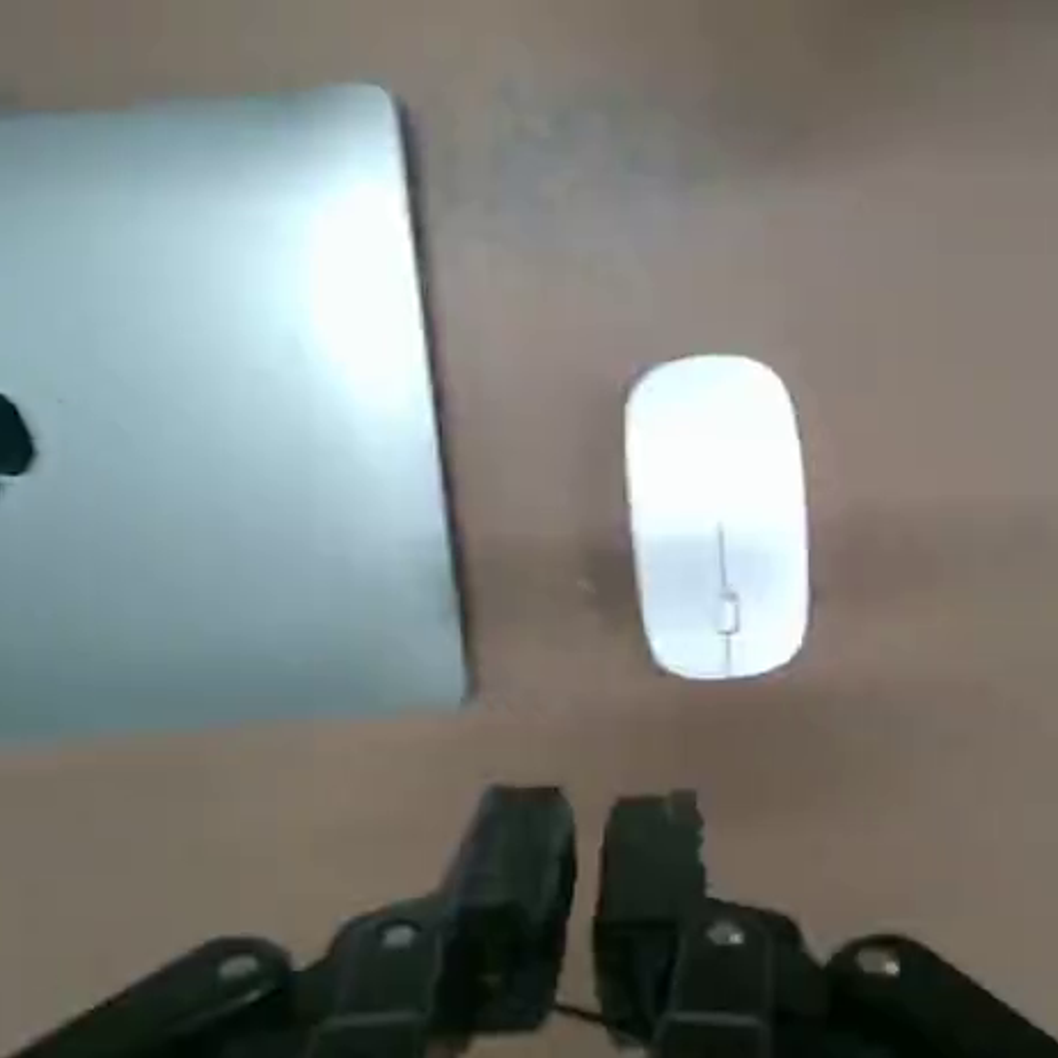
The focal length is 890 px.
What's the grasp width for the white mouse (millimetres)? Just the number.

59

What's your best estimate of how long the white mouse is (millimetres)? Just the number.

111

